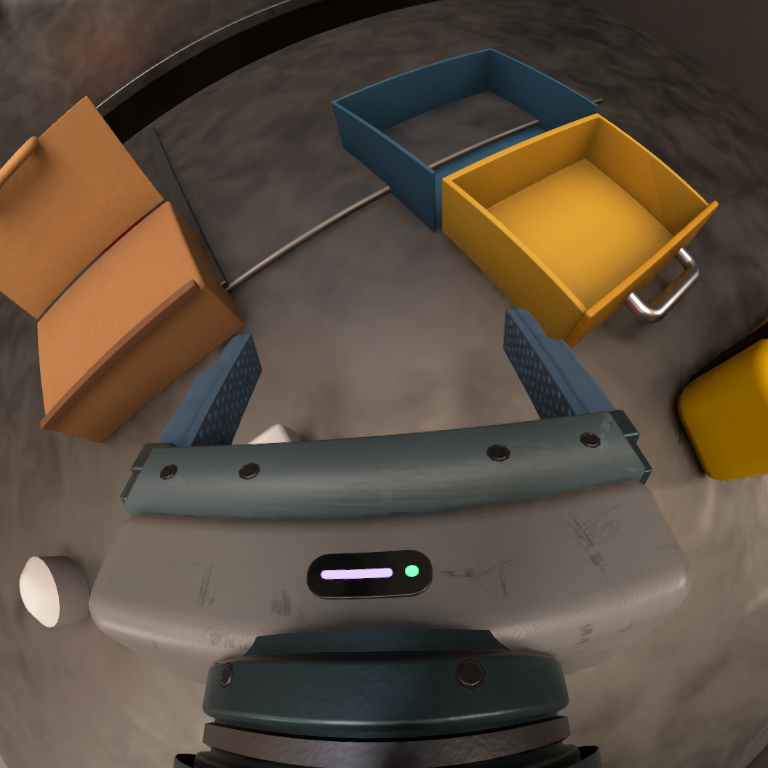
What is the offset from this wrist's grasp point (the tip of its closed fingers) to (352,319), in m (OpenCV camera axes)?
(-0.019, -0.023, 0.084)

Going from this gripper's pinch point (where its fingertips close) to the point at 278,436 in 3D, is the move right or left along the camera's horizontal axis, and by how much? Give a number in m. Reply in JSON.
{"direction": "left", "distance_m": 0.055}

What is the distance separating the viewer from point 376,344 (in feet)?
0.784

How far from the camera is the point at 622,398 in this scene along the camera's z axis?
208 mm

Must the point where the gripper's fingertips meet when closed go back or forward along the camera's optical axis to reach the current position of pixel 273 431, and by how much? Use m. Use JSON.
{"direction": "forward", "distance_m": 0.036}

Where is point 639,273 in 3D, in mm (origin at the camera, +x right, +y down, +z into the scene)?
(139, -60, 167)

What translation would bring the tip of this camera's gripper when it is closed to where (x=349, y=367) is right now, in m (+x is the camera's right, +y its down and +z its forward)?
(-0.020, 0.009, 0.074)

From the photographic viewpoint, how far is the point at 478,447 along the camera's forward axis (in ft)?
0.239

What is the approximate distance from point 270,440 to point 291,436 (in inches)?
0.50

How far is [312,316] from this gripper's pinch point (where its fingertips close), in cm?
10.4

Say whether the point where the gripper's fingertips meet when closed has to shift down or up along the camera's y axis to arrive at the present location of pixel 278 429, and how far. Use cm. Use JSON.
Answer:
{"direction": "down", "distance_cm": 4.4}

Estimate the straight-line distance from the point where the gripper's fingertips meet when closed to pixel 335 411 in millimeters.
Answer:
81

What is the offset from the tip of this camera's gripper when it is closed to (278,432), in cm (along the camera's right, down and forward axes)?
(-5.5, 4.6, 3.6)

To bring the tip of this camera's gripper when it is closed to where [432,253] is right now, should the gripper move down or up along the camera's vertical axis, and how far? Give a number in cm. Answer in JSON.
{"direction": "up", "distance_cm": 7.3}

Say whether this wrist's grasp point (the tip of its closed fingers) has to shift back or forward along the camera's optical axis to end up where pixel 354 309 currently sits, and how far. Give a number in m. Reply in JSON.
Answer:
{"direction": "forward", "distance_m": 0.086}

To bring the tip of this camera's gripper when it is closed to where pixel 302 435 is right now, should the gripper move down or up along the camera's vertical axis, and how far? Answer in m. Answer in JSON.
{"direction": "down", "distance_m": 0.051}

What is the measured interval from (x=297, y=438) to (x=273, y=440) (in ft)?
0.067

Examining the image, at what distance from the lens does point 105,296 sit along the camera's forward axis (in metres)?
0.213

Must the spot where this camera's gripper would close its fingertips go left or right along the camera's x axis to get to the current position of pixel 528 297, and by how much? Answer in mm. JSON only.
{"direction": "right", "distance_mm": 89}
